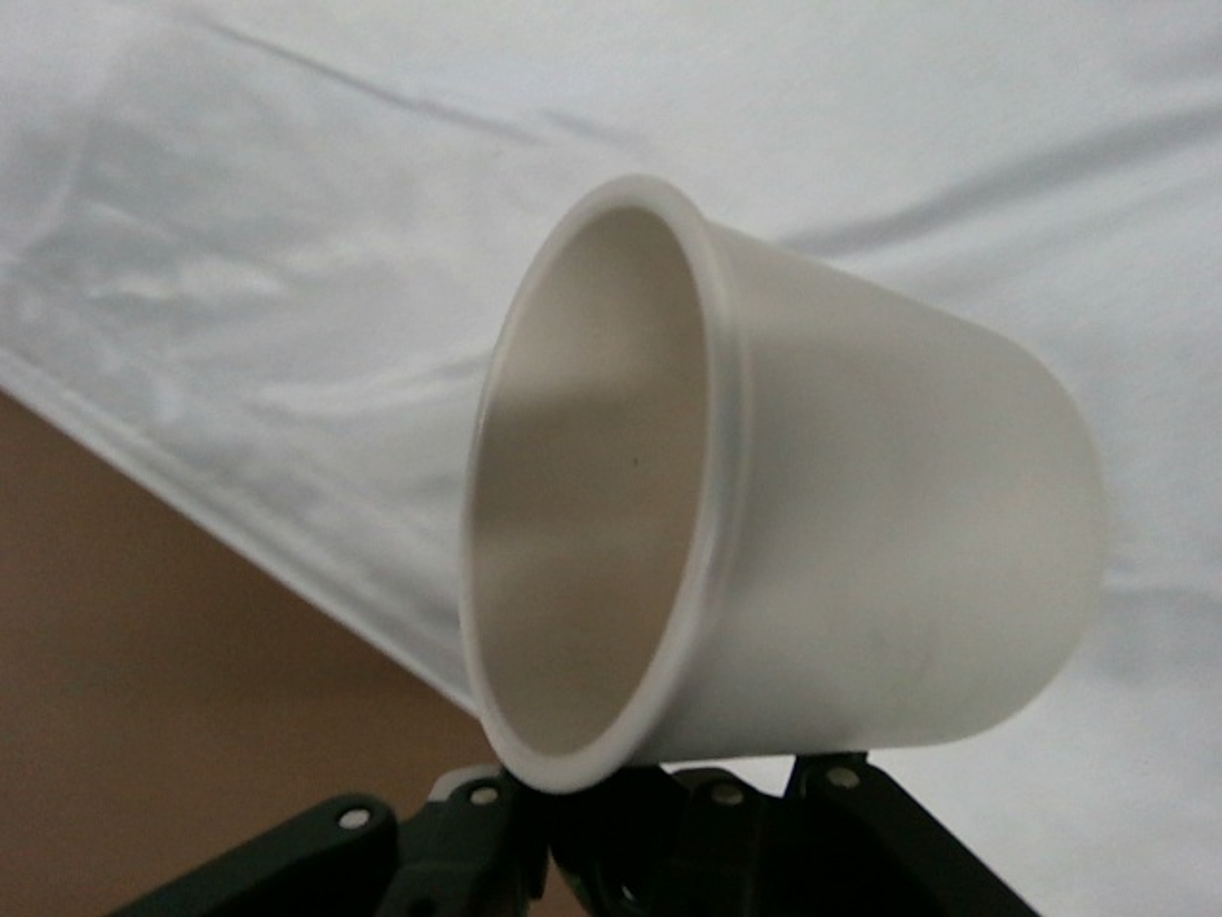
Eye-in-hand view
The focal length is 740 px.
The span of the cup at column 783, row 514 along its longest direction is 11.3 cm.
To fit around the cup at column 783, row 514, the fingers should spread 7.3 cm.
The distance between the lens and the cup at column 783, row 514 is 8.5 cm.
